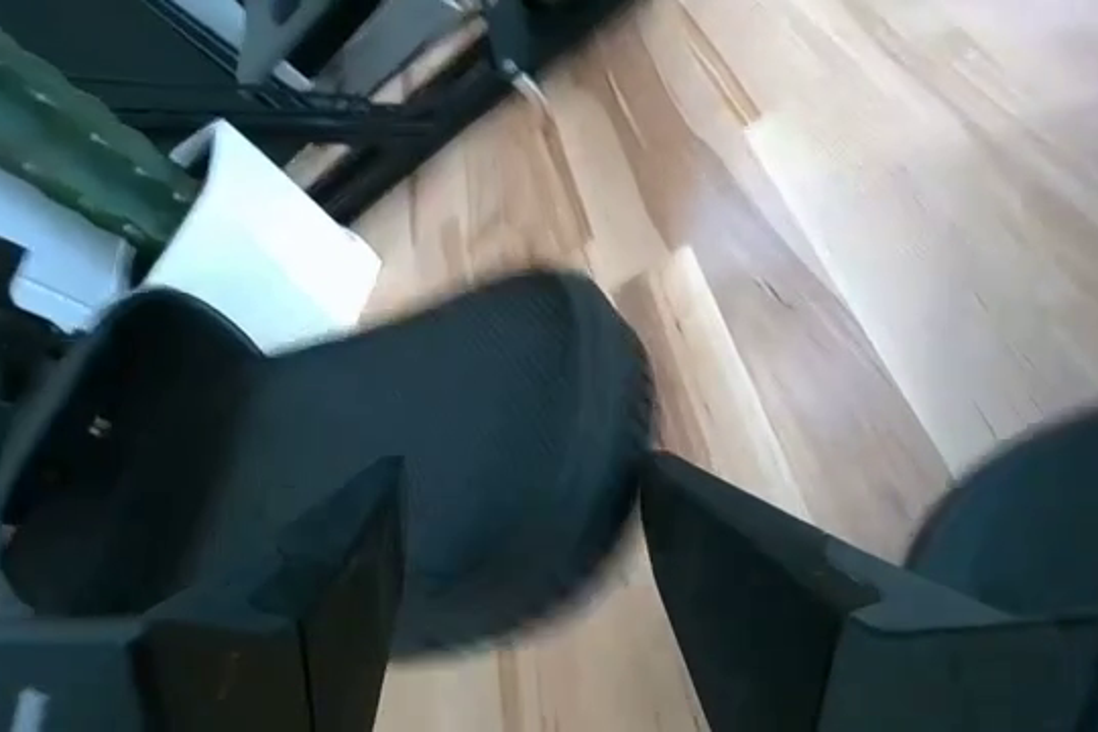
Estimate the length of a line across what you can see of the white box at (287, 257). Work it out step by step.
True span ≈ 13.9 cm
Endpoints: (192, 209), (367, 299)
Span in pixels = √((367 − 192)² + (299 − 209)²) = 197 px
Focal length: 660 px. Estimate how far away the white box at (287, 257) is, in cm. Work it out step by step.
Depth = focal length × true span / span in pixels = 660 × 13.9 / 197 = 46.6 cm
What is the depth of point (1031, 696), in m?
0.041
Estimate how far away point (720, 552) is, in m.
0.078
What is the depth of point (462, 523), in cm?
11.7
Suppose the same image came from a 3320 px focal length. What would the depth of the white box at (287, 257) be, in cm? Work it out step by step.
Depth = focal length × true span / span in pixels = 3320 × 13.9 / 197 = 234.3 cm
